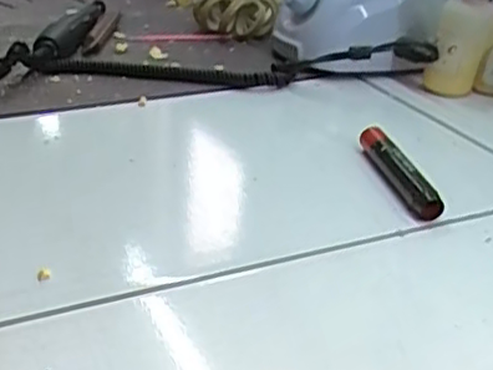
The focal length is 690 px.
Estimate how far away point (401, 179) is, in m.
0.387
